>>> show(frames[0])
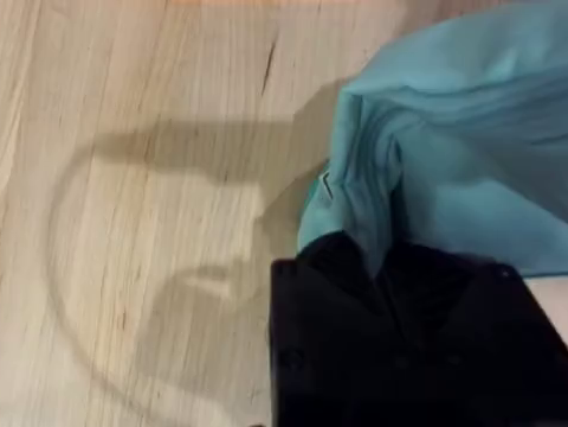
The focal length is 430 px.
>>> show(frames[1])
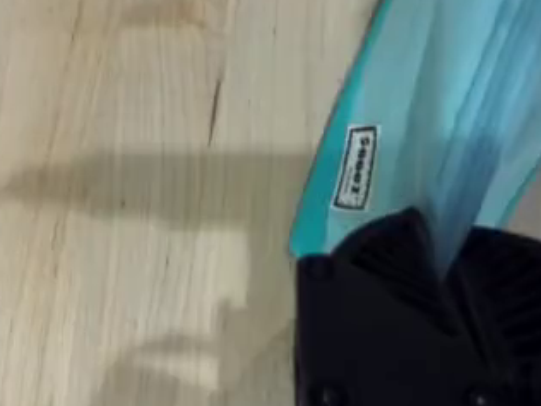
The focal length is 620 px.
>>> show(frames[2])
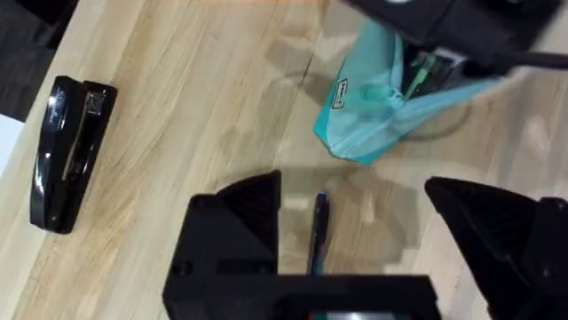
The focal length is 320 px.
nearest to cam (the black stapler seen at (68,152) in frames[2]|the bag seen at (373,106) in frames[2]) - the bag
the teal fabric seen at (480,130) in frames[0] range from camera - 188 mm
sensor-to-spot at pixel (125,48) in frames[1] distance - 278 mm
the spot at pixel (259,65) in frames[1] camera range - 280 mm
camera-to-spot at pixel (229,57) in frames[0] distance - 255 mm
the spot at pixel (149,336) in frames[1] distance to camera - 269 mm
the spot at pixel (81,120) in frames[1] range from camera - 275 mm
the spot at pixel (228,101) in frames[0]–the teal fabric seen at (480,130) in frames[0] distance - 138 mm
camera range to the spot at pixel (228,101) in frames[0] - 256 mm
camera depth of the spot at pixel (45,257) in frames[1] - 270 mm
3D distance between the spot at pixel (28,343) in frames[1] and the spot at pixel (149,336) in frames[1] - 51 mm
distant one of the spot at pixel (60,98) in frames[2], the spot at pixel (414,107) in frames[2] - the spot at pixel (60,98) in frames[2]
